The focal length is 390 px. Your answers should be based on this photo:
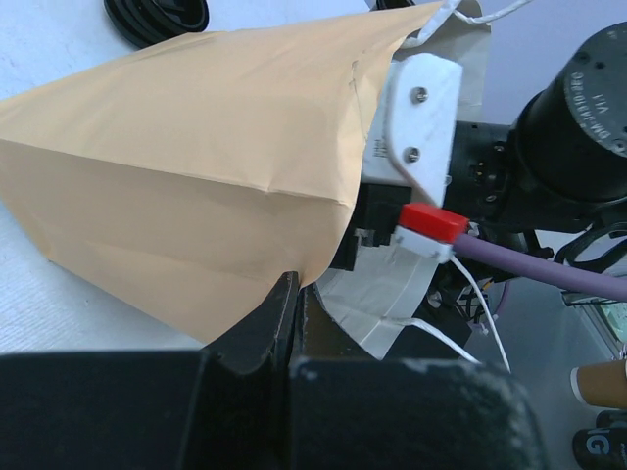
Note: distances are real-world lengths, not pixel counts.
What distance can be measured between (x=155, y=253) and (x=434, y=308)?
42.3cm

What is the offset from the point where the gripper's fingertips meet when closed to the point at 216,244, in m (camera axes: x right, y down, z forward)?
(-0.036, -0.015, 0.015)

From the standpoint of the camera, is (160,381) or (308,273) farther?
(308,273)

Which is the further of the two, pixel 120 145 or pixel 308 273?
pixel 120 145

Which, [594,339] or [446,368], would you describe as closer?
[446,368]

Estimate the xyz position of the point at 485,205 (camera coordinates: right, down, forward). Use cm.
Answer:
(9.3, -1.8, 20.5)

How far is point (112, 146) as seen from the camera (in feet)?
0.590

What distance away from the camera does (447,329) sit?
536mm

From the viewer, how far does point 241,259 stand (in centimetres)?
16.2

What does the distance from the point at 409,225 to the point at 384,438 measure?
0.110 m

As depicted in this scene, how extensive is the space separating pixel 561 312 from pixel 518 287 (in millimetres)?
146

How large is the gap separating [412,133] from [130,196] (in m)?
0.132

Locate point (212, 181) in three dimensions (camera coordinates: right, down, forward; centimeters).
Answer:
(-3.8, -2.2, 14.7)

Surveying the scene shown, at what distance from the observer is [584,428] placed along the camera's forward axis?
2.160 ft

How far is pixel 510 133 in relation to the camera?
7.43 inches

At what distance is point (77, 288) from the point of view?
0.998 feet

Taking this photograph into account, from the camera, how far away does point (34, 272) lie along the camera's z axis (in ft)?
0.956

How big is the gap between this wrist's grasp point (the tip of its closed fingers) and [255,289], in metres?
0.026

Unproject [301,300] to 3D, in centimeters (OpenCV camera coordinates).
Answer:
(-0.3, 1.8, 11.4)

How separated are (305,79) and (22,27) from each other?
0.355 m

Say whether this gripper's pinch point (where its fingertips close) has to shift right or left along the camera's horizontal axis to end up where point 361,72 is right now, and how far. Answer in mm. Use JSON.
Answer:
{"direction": "right", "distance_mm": 22}

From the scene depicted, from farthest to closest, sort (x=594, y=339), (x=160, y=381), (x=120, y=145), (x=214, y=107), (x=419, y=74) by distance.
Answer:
(x=594, y=339) → (x=120, y=145) → (x=214, y=107) → (x=419, y=74) → (x=160, y=381)

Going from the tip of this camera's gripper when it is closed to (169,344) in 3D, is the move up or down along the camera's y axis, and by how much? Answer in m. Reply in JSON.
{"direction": "down", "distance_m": 0.073}

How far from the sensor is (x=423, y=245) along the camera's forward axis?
0.434 feet

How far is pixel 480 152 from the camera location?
0.644ft

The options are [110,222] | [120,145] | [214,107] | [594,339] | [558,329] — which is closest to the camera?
[214,107]

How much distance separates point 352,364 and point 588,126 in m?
0.154
